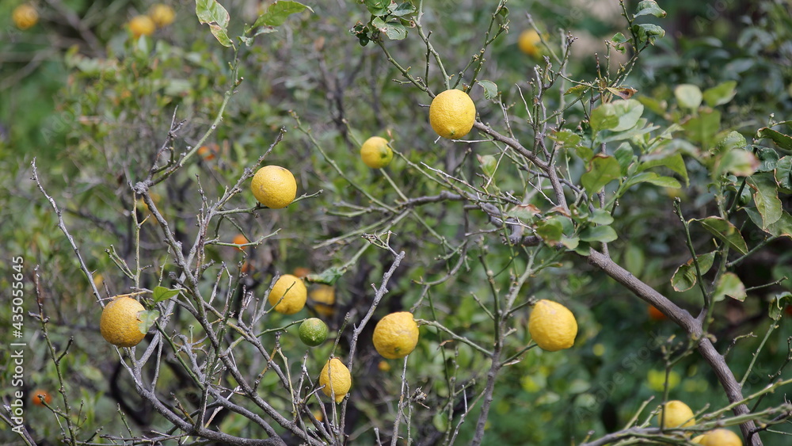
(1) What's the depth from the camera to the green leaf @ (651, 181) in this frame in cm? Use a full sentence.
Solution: The picture puts the green leaf @ (651, 181) at a depth of 97 cm.
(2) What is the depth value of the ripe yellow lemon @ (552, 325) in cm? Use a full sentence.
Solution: Seen from the camera, the ripe yellow lemon @ (552, 325) lies at a depth of 100 cm.
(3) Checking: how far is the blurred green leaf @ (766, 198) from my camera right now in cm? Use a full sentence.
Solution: The z-distance from the camera to the blurred green leaf @ (766, 198) is 108 cm.
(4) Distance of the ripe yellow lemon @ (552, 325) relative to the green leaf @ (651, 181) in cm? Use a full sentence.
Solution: As the crow flies, the green leaf @ (651, 181) to the ripe yellow lemon @ (552, 325) is 22 cm.
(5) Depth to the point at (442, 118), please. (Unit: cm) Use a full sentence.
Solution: The point at (442, 118) is at a depth of 110 cm.
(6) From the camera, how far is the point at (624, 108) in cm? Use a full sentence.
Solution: The point at (624, 108) is at a depth of 97 cm.
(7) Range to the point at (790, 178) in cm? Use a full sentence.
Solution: The estimated depth of the point at (790, 178) from the camera is 108 cm.
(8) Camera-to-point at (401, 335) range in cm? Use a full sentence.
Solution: The range from the camera to the point at (401, 335) is 108 cm.
